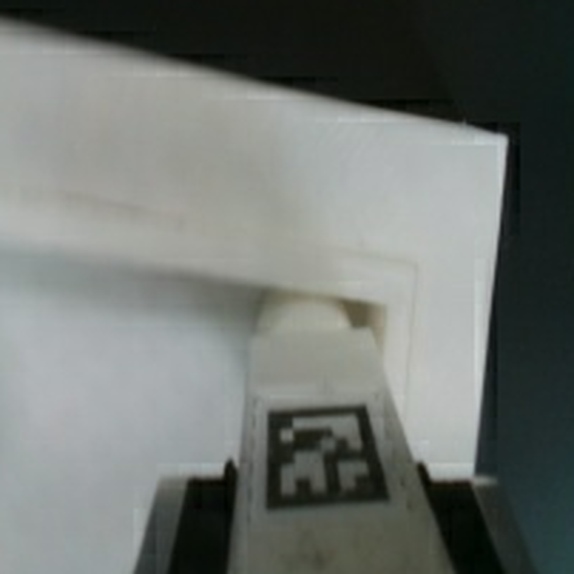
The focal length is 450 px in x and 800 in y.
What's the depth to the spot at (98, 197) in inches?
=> Approx. 4.5 in.
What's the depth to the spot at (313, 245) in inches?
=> Approx. 4.5 in.
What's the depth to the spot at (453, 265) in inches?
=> Approx. 4.5 in.
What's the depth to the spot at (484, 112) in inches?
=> Approx. 5.4 in.
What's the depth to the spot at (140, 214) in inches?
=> Approx. 4.5 in.
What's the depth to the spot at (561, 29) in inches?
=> Approx. 5.3 in.
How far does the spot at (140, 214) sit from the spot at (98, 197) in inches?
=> Approx. 0.4 in.
